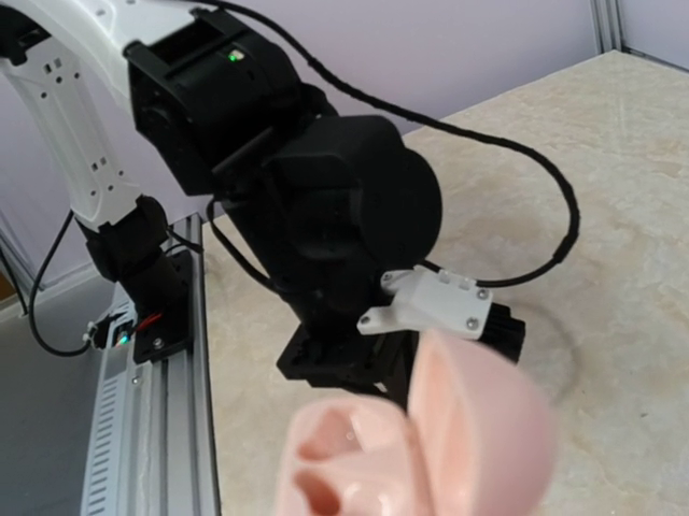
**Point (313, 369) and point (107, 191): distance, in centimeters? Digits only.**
30.5

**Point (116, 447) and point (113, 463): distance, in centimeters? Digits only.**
1.8

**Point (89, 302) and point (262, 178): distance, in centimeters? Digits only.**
56.3

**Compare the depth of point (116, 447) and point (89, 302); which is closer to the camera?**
point (116, 447)

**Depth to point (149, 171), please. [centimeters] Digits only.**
79.1

